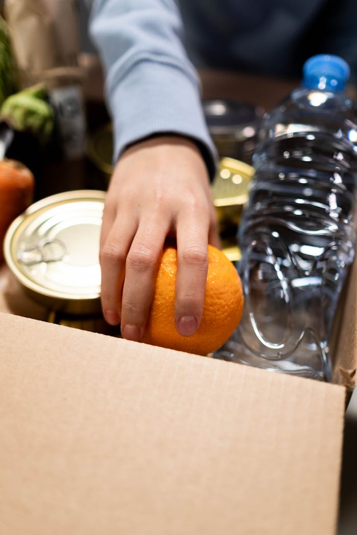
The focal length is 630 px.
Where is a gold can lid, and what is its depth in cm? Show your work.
Position in the image: (59, 248)
Opposite edges: (55, 308), (62, 193)
Span in pixels = sqrt((62 - 55)**2 + (308 - 193)**2) = 115 px
Physical span ~ 7.8 cm
Depth = focal length * physical span / span in pixels = 630 * 7.8 / 115 = 42.7 cm
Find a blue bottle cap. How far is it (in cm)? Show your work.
Position in the image: (325, 73)
Opposite edges: (302, 72), (349, 73)
Span in pixels = sqrt((349 - 302)**2 + (73 - 72)**2) = 47 px
Physical span ~ 3.3 cm
Depth = focal length * physical span / span in pixels = 630 * 3.3 / 47 = 44.2 cm
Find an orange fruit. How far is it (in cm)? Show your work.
Position in the image: (213, 306)
Opposite edges: (157, 344), (234, 266)
Span in pixels = sqrt((234 - 157)**2 + (344 - 266)**2) = 110 px
Physical span ~ 6.2 cm
Depth = focal length * physical span / span in pixels = 630 * 6.2 / 110 = 35.5 cm
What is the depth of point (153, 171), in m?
0.402
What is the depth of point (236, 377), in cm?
30.1
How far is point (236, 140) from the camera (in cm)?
57.5
